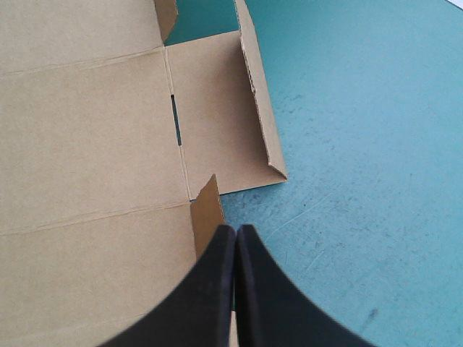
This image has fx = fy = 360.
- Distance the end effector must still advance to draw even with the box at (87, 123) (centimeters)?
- Around 27.7 cm forward.
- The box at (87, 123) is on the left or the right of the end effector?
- Left, no doubt.
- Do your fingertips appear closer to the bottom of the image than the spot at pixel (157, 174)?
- Yes.
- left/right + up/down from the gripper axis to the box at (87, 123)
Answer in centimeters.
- Shift 15.8 cm left and 3.2 cm down.
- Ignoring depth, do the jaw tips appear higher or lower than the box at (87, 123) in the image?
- The jaw tips are lower in the image.
